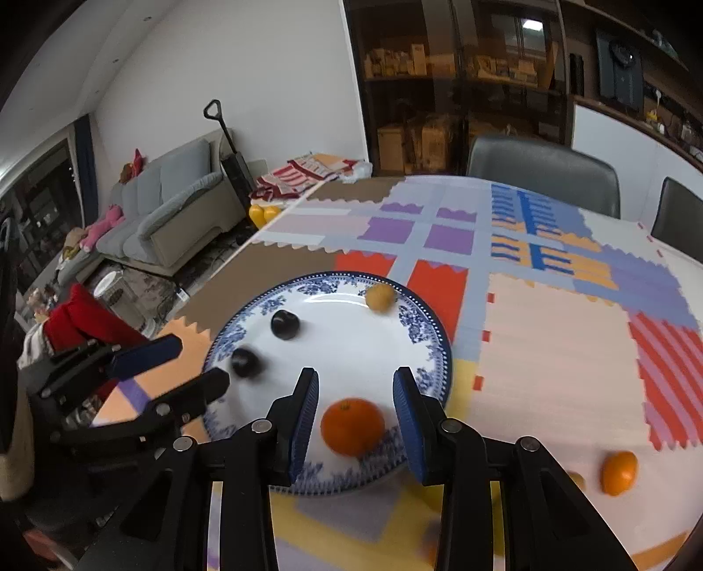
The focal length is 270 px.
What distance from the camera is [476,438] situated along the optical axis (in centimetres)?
6.3

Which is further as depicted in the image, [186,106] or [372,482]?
[186,106]

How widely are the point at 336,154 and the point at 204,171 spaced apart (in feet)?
3.447

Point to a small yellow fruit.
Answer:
[576, 480]

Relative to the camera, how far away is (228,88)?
1268 millimetres

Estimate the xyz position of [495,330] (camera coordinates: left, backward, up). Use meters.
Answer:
(-0.127, -0.223, -0.025)

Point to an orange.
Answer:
[353,426]

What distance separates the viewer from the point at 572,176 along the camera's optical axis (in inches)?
14.81

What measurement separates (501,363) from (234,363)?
22.2 cm

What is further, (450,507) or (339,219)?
(339,219)

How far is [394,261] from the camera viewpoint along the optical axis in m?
0.313

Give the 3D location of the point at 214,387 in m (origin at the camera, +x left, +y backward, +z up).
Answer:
(0.075, -0.125, -0.045)

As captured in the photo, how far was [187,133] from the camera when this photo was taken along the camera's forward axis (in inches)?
65.09

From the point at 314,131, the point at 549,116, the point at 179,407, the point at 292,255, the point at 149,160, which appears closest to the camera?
the point at 179,407

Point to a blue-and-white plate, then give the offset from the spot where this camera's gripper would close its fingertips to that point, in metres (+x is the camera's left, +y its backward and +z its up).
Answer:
(422, 325), offset (-0.055, -0.096, 0.017)

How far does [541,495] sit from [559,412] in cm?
17.1

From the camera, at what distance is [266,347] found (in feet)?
0.799

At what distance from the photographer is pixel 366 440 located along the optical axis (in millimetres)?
148

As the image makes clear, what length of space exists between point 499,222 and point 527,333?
0.209 metres

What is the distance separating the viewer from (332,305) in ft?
0.885
